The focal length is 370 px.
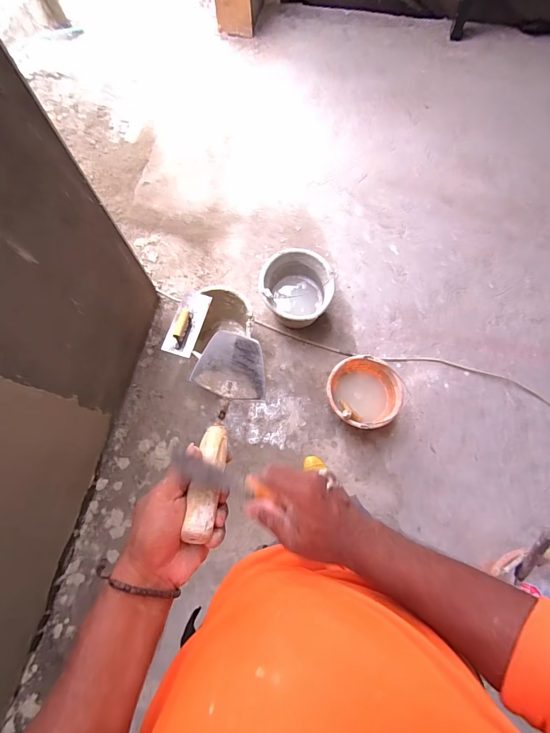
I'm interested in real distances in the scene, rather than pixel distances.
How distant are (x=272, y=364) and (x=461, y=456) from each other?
752 millimetres

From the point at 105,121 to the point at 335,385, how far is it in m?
1.863

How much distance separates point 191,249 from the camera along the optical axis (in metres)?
1.618

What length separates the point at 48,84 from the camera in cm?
202.1

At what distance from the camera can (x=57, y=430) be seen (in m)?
1.087

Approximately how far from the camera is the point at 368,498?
125.7cm

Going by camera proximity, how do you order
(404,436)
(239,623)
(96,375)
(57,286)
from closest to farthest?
(239,623) → (57,286) → (96,375) → (404,436)

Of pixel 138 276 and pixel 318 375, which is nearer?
pixel 138 276

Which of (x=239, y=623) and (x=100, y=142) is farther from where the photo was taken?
(x=100, y=142)

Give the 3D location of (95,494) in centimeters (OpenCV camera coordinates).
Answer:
(-62.7, 44.7, 128.8)

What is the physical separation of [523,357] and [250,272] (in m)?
1.125

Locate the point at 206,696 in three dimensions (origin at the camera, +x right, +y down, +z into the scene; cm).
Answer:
(-5.1, 24.9, 27.7)

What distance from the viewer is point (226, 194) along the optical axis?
1.728m

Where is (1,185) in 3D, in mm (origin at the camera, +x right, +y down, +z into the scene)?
(-530, -350, 714)

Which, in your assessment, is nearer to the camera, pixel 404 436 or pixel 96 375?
pixel 96 375

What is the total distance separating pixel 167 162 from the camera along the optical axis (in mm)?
1793

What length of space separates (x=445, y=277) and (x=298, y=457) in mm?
968

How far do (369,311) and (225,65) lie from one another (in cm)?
175.6

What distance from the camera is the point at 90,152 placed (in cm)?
183.7

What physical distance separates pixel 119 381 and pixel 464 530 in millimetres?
1295

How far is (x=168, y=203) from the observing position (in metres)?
1.709

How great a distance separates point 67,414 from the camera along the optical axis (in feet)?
3.619

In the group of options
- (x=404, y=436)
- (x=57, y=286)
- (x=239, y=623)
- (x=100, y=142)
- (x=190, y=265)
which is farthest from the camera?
(x=100, y=142)
